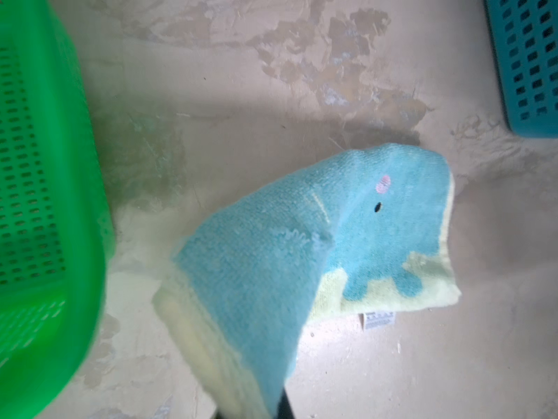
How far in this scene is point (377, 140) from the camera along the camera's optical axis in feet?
0.740

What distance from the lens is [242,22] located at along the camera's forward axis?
0.645ft

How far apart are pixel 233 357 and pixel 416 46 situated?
281mm

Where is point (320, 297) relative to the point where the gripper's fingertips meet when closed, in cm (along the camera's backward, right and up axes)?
(-10.5, 4.4, -1.9)

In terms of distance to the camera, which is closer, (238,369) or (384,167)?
(238,369)

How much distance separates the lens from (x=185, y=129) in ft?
0.622

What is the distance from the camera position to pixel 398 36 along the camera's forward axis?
0.226m

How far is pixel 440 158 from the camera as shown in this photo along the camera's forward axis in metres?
0.206

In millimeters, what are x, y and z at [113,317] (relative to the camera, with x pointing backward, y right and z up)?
(-183, -138, -84)

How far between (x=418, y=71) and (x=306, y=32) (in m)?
0.112

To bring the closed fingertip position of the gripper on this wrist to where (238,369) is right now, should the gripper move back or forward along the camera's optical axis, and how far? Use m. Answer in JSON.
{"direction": "back", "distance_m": 0.018}

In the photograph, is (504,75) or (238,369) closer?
(238,369)

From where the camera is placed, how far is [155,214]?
18.7 centimetres

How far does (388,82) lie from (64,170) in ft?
0.828

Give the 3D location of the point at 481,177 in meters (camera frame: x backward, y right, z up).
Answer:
(-0.248, 0.193, 0.029)

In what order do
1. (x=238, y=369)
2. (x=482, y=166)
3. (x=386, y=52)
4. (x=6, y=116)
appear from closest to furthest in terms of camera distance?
(x=238, y=369) → (x=6, y=116) → (x=386, y=52) → (x=482, y=166)

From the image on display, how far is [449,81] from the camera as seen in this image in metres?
0.238

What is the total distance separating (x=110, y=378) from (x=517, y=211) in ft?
1.318

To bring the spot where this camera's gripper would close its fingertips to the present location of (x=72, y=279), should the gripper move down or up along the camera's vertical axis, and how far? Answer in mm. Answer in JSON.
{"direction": "up", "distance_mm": 20}

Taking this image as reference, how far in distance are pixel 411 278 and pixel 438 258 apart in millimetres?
32

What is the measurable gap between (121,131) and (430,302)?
0.285m

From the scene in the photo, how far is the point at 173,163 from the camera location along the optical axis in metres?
0.189

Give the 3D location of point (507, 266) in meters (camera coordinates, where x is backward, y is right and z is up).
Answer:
(-0.258, 0.222, -0.052)

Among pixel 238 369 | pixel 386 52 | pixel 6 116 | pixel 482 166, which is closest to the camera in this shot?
pixel 238 369

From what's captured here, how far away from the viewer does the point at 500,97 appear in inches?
9.81

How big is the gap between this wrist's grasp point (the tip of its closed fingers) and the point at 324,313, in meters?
0.122

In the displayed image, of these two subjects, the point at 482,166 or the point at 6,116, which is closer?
the point at 6,116
